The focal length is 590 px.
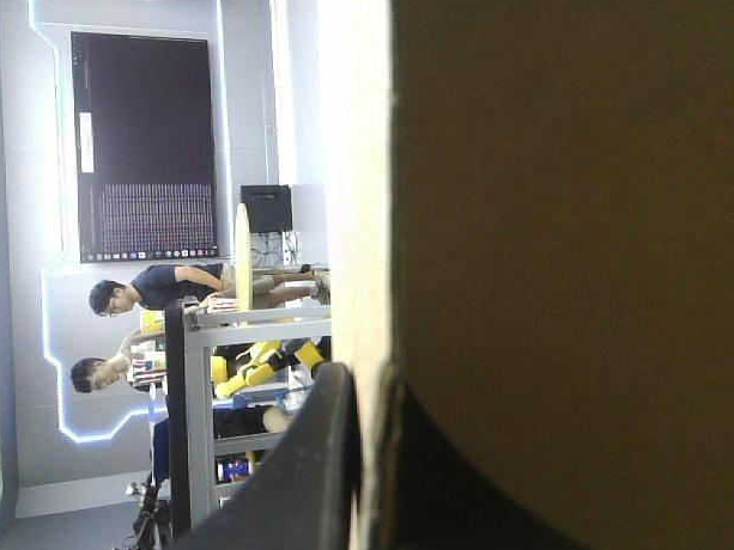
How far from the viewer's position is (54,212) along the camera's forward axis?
418.5cm

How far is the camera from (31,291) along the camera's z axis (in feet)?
13.766

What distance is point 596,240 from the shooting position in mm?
82

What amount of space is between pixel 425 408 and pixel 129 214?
15.023ft

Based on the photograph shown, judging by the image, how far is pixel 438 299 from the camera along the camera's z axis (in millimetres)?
85

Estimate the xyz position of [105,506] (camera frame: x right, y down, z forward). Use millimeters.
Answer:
(-1897, 1683, 4386)

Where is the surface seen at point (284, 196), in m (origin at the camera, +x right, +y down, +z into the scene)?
(-0.547, -0.521, 3.889)

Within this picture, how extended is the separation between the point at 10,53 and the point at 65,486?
311.7 centimetres

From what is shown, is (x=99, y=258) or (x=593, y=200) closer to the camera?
(x=593, y=200)

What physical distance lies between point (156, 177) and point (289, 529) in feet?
15.033

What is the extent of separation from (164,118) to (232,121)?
19.29 inches

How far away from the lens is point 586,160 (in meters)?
0.080

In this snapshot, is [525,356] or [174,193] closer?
[525,356]

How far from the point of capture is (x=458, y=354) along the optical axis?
3.40 inches

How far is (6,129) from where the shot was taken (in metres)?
4.096

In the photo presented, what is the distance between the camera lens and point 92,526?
13.746 feet

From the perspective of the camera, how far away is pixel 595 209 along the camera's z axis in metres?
0.081

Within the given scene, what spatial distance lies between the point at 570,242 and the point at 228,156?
4559mm

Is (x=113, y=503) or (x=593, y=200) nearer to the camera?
(x=593, y=200)

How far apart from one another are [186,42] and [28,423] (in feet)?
9.835

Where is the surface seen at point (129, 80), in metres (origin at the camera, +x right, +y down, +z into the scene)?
(-1.724, -1.419, 4.252)
